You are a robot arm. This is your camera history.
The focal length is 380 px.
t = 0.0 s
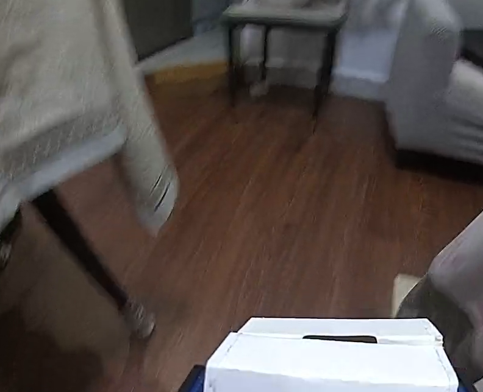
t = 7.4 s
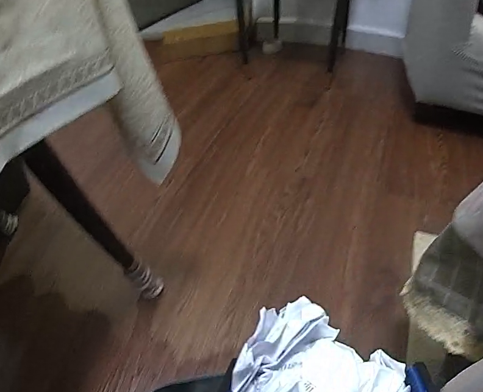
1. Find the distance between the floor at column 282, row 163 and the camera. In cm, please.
Around 95.8 cm
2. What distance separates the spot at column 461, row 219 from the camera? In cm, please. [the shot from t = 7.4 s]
Around 31.6 cm
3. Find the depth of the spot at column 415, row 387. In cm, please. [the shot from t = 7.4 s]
Around 8.8 cm
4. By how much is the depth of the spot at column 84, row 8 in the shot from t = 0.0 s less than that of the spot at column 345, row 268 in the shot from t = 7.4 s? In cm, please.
38.6 cm
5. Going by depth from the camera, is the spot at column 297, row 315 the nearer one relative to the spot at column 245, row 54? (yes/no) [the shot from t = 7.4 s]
Yes
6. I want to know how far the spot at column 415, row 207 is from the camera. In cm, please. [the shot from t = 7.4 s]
Around 80.8 cm
